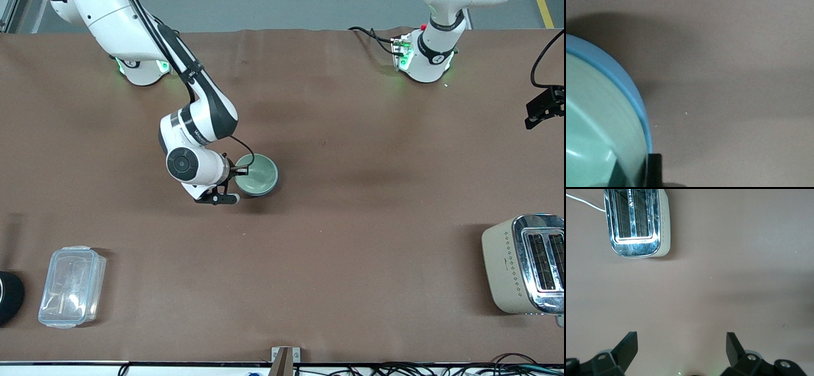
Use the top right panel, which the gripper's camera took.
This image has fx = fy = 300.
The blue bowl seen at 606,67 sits 14.8 cm from the camera.
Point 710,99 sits 21.4 cm from the camera.
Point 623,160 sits 13.2 cm from the camera.
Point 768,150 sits 23.8 cm from the camera.
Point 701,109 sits 22.0 cm from the camera.
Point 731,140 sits 23.4 cm from the camera.
